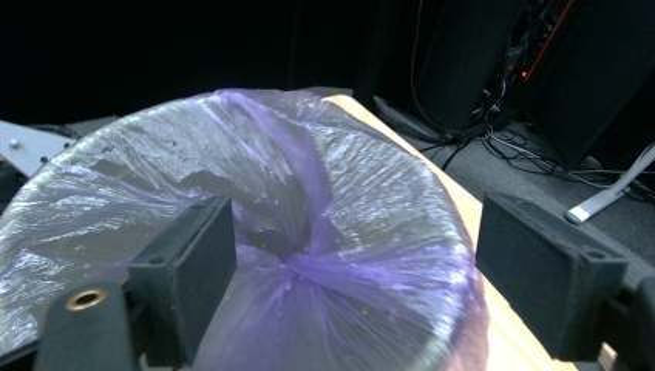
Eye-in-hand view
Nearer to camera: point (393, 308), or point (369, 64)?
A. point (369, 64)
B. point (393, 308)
B
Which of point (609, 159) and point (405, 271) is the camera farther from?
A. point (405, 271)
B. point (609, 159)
B
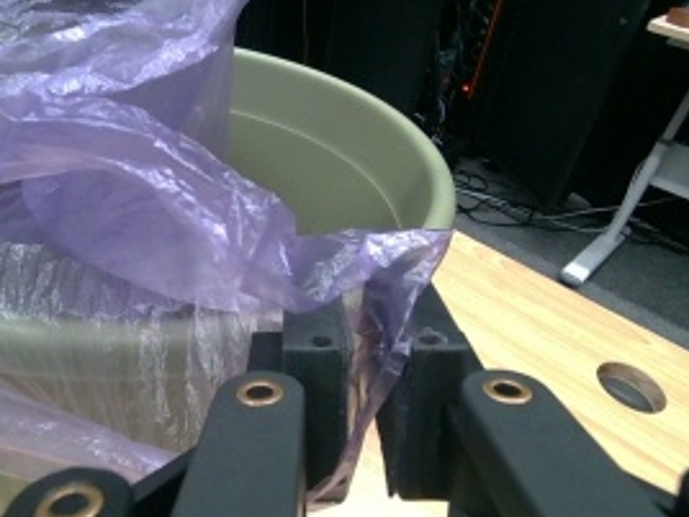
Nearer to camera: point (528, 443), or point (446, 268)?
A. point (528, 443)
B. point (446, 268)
A
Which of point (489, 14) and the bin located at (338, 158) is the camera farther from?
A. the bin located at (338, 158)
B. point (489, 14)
B
